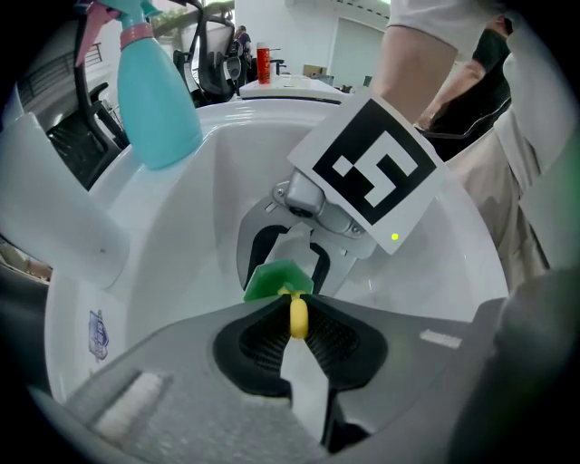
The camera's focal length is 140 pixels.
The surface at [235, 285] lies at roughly 190 millimetres from the camera.
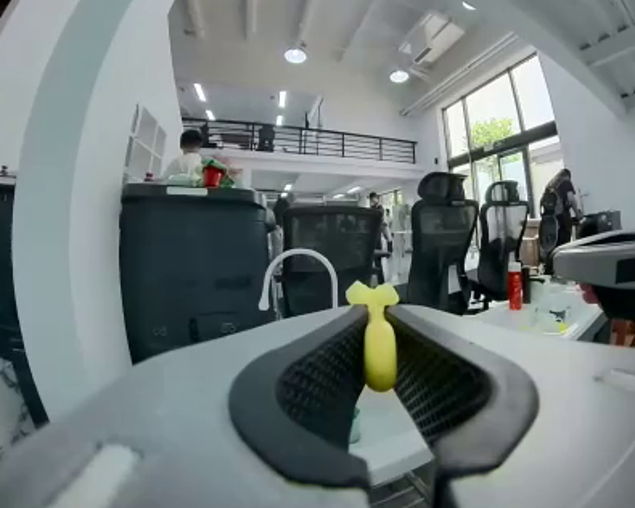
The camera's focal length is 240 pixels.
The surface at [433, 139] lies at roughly 5466 millimetres from the camera.
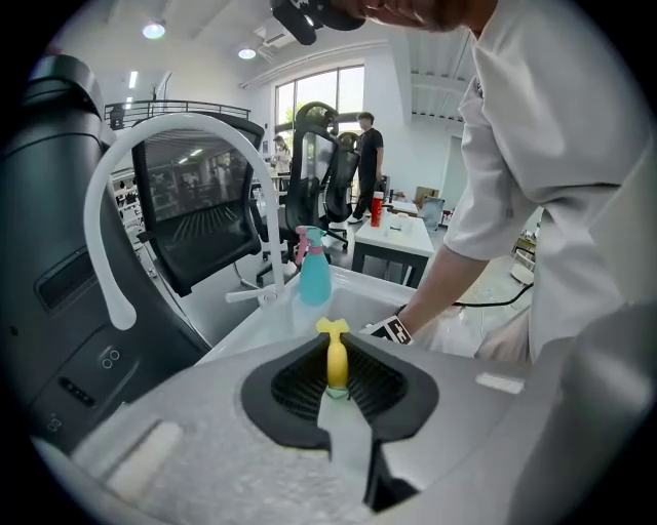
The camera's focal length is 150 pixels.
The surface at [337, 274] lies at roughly 476 millimetres from the camera.
